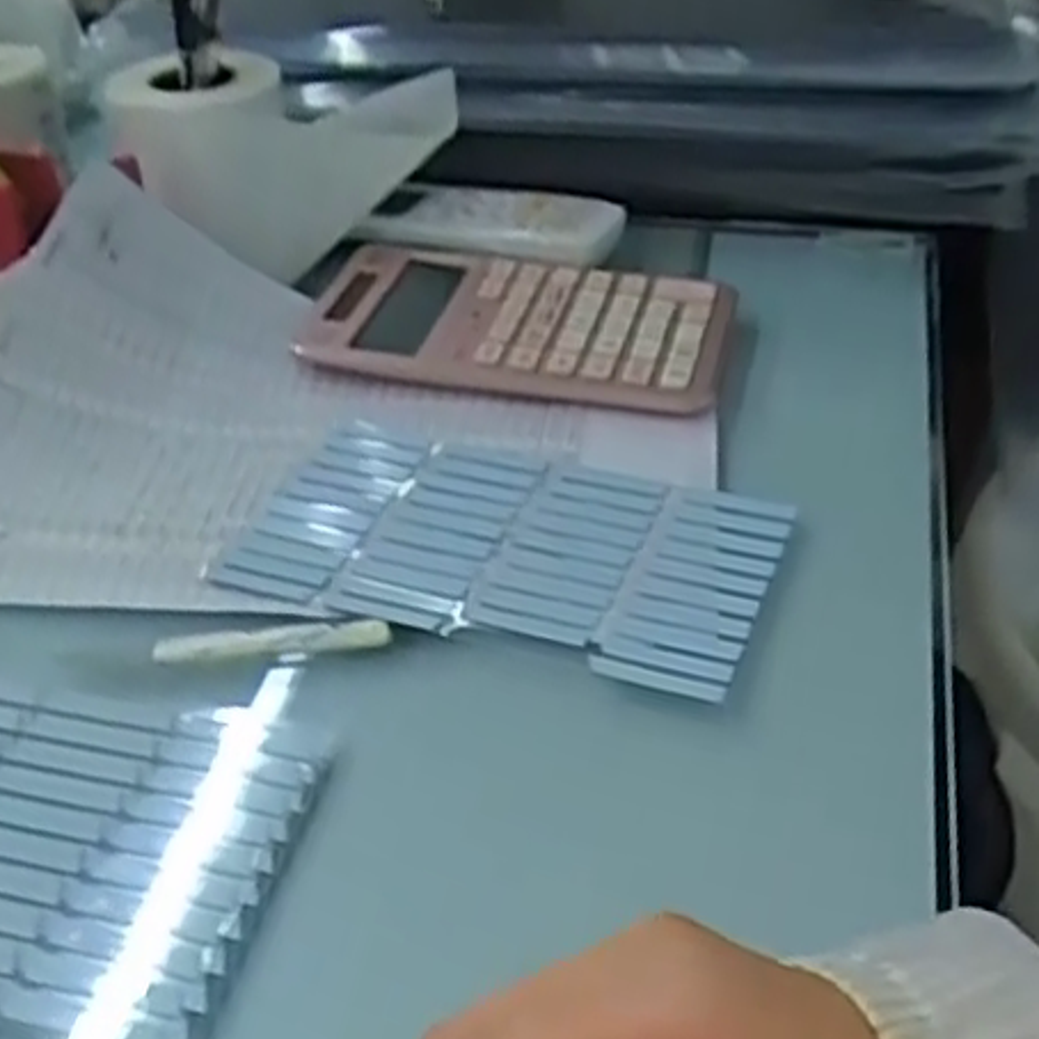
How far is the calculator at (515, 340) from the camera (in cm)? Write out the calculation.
Opposite edges: (317, 302), (725, 349)
Real size ~ 18.0 cm
Size in pixels = sqrt((725 - 317)**2 + (349 - 302)**2) = 411 px
Focal length ~ 1370 px
Depth = focal length * real size / size in pixels = 1370 * 18.0 / 411 = 60.0 cm
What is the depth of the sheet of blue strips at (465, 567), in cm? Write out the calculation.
Opposite edges: (273, 492), (760, 608)
Real size ~ 17.6 cm
Size in pixels = sqrt((760 - 273)**2 + (608 - 492)**2) = 501 px
Depth = focal length * real size / size in pixels = 1370 * 17.6 / 501 = 48.1 cm
